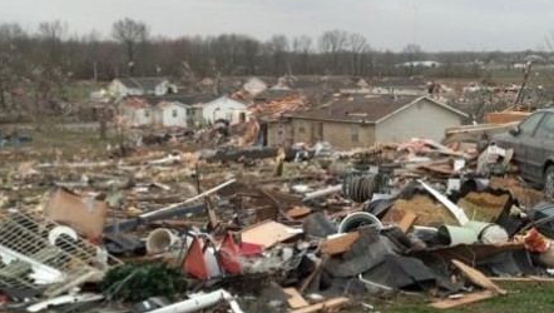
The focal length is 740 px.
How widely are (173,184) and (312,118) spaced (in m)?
34.5

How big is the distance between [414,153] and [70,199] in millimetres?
13519

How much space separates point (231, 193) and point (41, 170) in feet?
50.2

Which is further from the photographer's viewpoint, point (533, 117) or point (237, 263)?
point (533, 117)

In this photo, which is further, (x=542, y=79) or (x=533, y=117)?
(x=542, y=79)

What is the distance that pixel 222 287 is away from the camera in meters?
6.99

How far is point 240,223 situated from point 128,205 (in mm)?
4540

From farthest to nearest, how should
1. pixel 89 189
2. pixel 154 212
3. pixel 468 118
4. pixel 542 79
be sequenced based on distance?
pixel 468 118, pixel 542 79, pixel 89 189, pixel 154 212

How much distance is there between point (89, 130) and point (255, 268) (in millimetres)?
65649

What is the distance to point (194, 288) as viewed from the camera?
6.98 metres

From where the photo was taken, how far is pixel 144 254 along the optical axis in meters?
8.70

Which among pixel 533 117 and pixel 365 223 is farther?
pixel 533 117

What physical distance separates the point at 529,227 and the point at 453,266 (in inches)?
85.1

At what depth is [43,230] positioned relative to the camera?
28.4 feet

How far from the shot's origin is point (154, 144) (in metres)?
54.5

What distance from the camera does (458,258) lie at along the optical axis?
7.69m

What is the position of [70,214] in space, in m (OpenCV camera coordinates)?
(-2.62, 0.74, 9.42)

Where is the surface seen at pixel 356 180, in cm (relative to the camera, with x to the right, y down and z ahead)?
(146, 45, 1346)

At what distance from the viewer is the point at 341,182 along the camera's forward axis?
1635 centimetres

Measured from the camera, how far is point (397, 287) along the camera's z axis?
7060 mm

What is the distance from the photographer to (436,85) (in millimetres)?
74329

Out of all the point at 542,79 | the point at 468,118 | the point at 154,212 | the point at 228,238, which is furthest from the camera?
the point at 468,118

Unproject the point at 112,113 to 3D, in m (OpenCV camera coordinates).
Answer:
(-17.81, -4.67, 80.01)
